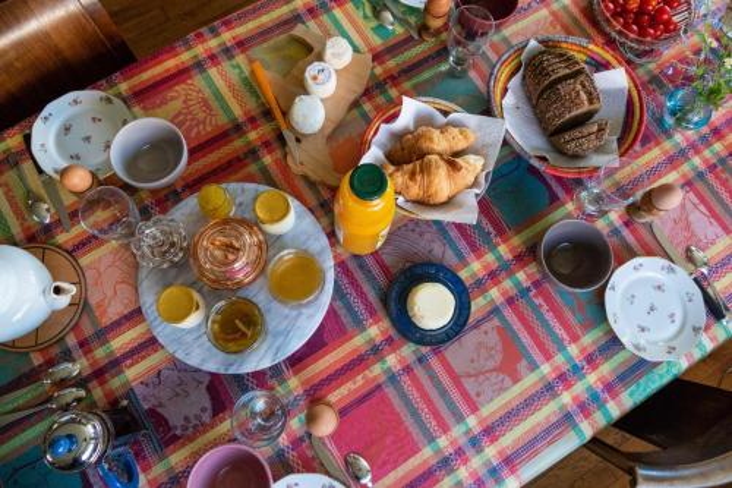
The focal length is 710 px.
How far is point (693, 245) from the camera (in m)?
1.16
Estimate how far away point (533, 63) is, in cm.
116.8
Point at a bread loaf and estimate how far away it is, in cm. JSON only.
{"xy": [565, 101], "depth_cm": 113.1}
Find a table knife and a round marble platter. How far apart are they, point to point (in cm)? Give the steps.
Table knife: pixel (275, 110), depth ≈ 112.5 cm
Round marble platter: pixel (258, 292), depth ≈ 104.7 cm
Gap across the image ≈ 28.1 cm
Depth gap = 112.5 − 104.7 = 7.8 cm
Distance = √(gap across the image² + depth gap²) = √(28.1² + 7.8²) = 29.2 cm
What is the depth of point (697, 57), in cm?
125.1
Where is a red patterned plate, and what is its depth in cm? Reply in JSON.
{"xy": [595, 65], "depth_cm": 120.9}
